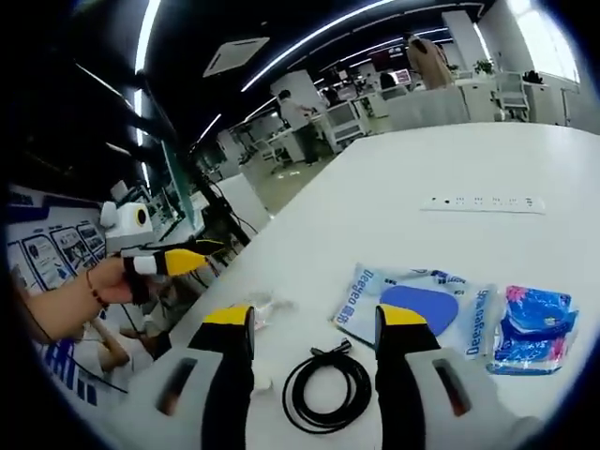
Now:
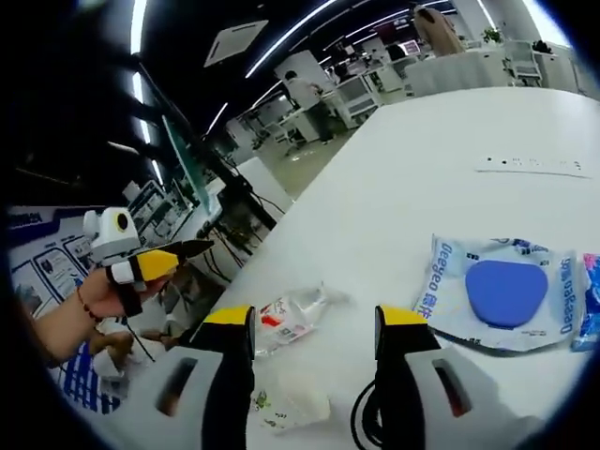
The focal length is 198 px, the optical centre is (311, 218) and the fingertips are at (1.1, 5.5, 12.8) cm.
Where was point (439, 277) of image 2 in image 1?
[358, 294]
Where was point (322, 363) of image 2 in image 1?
[269, 351]
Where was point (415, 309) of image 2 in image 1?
[336, 317]
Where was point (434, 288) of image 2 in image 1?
[353, 302]
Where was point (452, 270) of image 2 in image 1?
[370, 290]
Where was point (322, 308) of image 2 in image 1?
[271, 310]
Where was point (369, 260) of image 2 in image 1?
[312, 277]
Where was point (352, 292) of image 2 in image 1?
[295, 299]
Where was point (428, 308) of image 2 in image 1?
[347, 317]
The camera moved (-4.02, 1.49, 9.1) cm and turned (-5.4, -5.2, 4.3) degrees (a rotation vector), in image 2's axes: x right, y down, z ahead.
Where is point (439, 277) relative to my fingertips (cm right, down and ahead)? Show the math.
Match in image 1: (358, 294)
Lens distortion: too large to triangulate
Depth ≈ 17.7 cm
Right of the camera ≈ 14.1 cm
Down from the camera ≈ 6.4 cm
From the fingertips = (right, down, depth) - fingertips = (14.1, 6.4, 17.7) - (1.1, 5.5, 12.8) = (13.0, 0.9, 4.9) cm
If I closed now, would that point be between the fingertips? no
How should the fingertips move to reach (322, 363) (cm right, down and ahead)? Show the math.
Match in image 1: (269, 351)
Lens distortion: large, but it has little effect on this depth
With the camera's turn undone = (269, 351) rotated by (5.4, 5.2, -4.3) degrees = (298, 326)
Shift in y = 326 - 363 = -37 px
Pixels from centre = 326 - 218 = 108 px
Depth = (focal length * move down - pixels from centre * move ahead) / shift = (198 * 1.49 - 108 * 9.1) / (-37) = (295.02 - 982.8) / (-37) = -687.78 / (-37) = 18.6 cm
Right of the camera ≈ 1.3 cm
Down from the camera ≈ 17.0 cm
From the fingertips = (right, down, depth) - fingertips = (1.3, 17.0, 18.6) - (1.1, 5.5, 12.8) = (0.2, 11.5, 5.8) cm
If I closed now, would that point be between the fingertips? no
